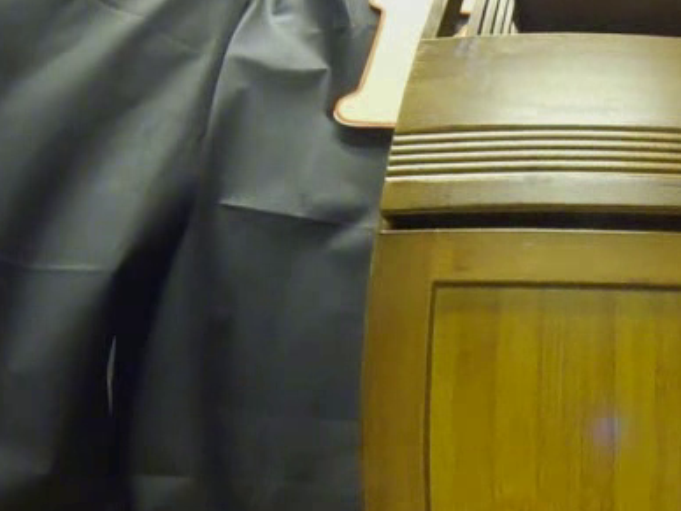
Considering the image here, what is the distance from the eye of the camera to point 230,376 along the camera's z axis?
655 mm

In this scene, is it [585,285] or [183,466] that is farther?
[183,466]

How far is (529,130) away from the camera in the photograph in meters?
0.276

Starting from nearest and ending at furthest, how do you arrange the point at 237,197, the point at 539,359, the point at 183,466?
the point at 539,359
the point at 183,466
the point at 237,197

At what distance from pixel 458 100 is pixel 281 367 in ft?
1.521

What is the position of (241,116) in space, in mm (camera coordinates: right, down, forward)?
(-154, -213, 760)

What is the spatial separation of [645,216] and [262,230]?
540 millimetres

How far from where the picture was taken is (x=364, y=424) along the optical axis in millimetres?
252

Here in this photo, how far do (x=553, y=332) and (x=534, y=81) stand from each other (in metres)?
0.162

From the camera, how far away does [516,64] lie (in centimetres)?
30.1

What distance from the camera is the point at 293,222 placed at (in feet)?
2.413

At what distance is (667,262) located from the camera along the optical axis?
0.736 feet

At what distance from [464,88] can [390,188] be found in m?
0.080

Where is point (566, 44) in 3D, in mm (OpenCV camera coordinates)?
(116, -147, 298)

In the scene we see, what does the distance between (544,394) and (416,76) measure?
0.711 feet

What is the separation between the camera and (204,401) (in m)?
0.627

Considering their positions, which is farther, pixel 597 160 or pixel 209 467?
pixel 209 467

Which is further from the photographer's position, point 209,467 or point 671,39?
point 209,467

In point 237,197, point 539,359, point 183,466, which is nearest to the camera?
point 539,359

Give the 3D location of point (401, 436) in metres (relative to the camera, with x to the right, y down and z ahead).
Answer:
(0.024, 0.091, 0.243)

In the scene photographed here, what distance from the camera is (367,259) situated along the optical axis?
71.7 centimetres

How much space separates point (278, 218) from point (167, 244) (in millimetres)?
156

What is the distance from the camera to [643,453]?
0.202 m
